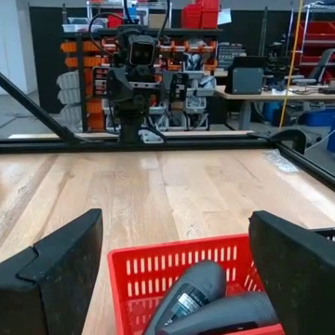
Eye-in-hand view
how much do we shift the wrist sideways to center the fingers on the grey mini bottles at (197, 286) right by 1.4 inches
What forward distance along the approach axis separates the fingertips from the grey mini bottles at (197, 286)? 4.3 inches
What up/down adjustment of the end effector, in its own frame, centers it on the grey mini bottles at (197, 286)? down by 5.1 inches
